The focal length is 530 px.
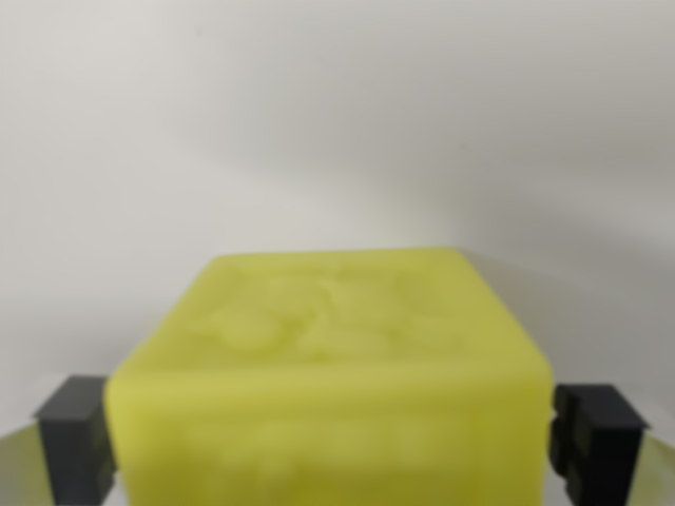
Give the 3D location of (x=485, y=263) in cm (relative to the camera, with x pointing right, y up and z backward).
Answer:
(2.9, -0.2, -11.0)

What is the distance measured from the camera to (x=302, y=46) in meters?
0.10

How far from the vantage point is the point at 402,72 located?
0.10m

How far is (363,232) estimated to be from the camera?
0.11 meters

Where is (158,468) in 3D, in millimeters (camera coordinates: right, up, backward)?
(-24, -27, -68)

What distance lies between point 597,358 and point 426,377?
0.07 m

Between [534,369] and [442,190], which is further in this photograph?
[442,190]

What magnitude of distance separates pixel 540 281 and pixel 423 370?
0.179 ft

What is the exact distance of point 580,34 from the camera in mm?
98

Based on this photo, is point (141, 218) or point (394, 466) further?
point (141, 218)

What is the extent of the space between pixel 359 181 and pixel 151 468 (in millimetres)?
62

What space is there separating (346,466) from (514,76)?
0.246 feet

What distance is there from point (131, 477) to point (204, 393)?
15 mm

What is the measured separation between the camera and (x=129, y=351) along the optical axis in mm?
116

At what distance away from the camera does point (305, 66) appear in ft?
0.33

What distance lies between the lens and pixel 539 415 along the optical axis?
6.8cm

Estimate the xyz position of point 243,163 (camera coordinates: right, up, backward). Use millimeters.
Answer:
(-20, 18, -105)

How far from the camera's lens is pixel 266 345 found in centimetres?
7.3

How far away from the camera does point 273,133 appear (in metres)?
0.10

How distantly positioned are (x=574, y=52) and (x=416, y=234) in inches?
1.74

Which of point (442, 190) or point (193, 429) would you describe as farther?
point (442, 190)
